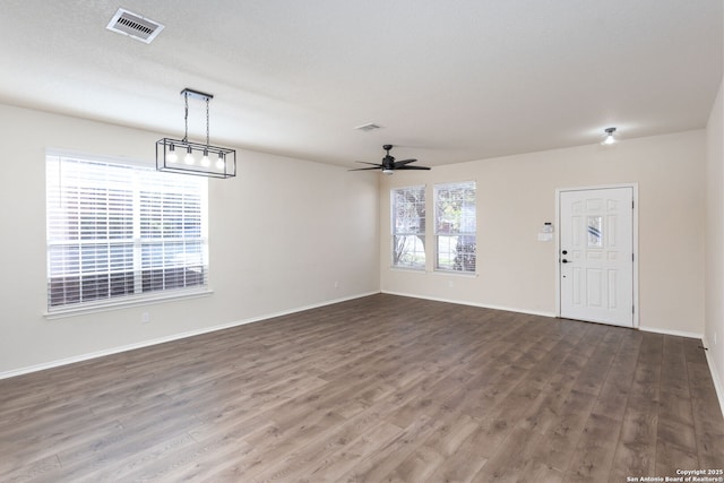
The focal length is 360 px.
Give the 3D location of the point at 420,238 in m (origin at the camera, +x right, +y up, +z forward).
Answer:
(1.22, 0.07, 7.58)

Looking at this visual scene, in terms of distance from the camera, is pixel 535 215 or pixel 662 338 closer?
pixel 662 338

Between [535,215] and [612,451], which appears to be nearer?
[612,451]

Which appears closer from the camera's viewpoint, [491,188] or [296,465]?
[296,465]

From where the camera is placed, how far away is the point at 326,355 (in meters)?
4.15

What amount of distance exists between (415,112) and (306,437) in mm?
3202

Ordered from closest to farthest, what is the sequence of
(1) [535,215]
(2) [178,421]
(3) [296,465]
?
1. (3) [296,465]
2. (2) [178,421]
3. (1) [535,215]

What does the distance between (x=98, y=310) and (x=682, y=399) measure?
19.3 ft

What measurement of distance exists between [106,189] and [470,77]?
13.7ft

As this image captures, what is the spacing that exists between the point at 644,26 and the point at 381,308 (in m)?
5.20

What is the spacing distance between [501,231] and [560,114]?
2689mm

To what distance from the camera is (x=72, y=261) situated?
4066 mm

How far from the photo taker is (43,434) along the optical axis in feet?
8.43

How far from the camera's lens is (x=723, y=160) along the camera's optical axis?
298 cm

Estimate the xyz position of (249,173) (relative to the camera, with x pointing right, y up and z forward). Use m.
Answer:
(-1.75, 1.06, 5.64)

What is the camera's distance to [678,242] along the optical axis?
15.7 ft

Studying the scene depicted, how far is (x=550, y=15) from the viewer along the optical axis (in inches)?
83.2

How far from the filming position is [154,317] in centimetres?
464

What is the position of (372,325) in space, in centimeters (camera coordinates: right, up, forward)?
(16, -126, 543)

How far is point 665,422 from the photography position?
8.73 ft

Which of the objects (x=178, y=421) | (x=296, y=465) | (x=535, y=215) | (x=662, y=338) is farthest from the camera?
(x=535, y=215)

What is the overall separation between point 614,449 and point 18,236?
18.1 feet

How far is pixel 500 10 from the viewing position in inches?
81.4
